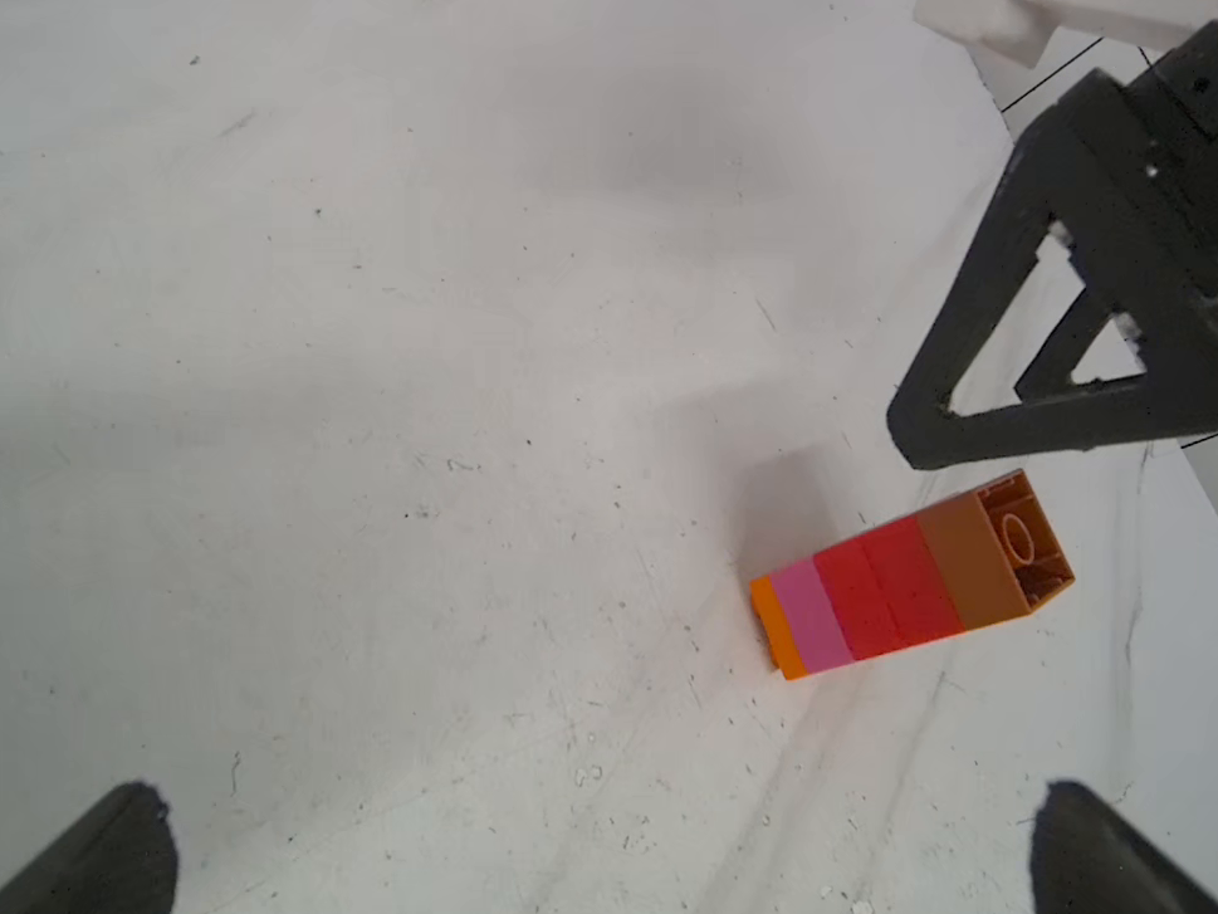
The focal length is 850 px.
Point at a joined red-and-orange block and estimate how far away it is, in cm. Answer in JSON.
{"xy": [959, 566], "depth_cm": 22.6}
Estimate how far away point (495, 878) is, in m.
0.20
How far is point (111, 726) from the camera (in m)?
0.17
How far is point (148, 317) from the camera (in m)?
0.20
